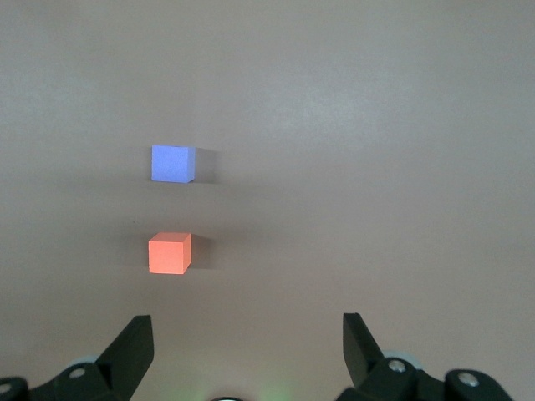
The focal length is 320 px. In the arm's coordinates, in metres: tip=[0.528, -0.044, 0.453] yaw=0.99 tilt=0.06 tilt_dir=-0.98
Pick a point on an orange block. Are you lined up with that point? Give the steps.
Orange block: at (170, 248)
Where the gripper would land: (267, 191)
Gap right in the picture ≈ -0.174 m
Gap up in the picture ≈ -0.092 m
Picture right, in the arm's axes = (cos(yaw), sin(yaw)) = (cos(0.99), sin(0.99)) = (0.549, 0.836)
Picture up, in the arm's axes = (-sin(yaw), cos(yaw)) = (-0.836, 0.549)
Move = gap right × picture right + gap up × picture up = -0.174 × (0.549, 0.836) + (-0.092) × (-0.836, 0.549) = (-0.019, -0.196) m
Goal = tip + move = (0.528, -0.044) + (-0.019, -0.196) = (0.509, -0.240) m
Distance to move = √((-0.019)² + (-0.196)²) = 0.197 m
Lined up (within 0.02 m)? 0.197 ≥ 0.02, so no
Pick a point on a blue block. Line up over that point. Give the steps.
Blue block: at (173, 162)
Where the gripper would land: (267, 191)
Gap right in the picture ≈ -0.157 m
Gap up in the picture ≈ 0.060 m
Picture right, in the arm's axes = (cos(yaw), sin(yaw)) = (cos(0.99), sin(0.99)) = (0.549, 0.836)
Picture up, in the arm's axes = (-sin(yaw), cos(yaw)) = (-0.836, 0.549)
Move = gap right × picture right + gap up × picture up = -0.157 × (0.549, 0.836) + 0.060 × (-0.836, 0.549) = (-0.136, -0.098) m
Goal = tip + move = (0.528, -0.044) + (-0.136, -0.098) = (0.392, -0.142) m
Distance to move = √((-0.136)² + (-0.098)²) = 0.168 m
Already lined up (within 0.02 m)? 0.168 ≥ 0.02, so no
